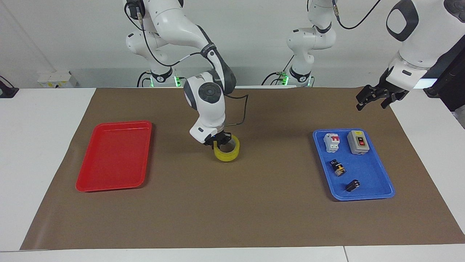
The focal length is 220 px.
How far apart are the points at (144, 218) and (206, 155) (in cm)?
34.3
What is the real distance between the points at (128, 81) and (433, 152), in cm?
213.5
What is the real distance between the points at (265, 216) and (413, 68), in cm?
64.7
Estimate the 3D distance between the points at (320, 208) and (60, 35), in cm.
201.0
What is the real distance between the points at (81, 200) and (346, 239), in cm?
100.1
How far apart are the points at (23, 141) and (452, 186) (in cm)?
189.3
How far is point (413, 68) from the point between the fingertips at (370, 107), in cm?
21.0
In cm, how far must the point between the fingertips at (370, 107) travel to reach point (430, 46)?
26.9
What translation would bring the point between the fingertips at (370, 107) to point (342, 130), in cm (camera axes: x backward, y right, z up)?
-29.6, 5.2, -7.5
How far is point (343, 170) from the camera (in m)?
0.93
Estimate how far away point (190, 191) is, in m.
0.90
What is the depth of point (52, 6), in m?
1.44
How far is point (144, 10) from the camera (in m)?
0.79
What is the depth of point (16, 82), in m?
1.92
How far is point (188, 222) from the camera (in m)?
0.82
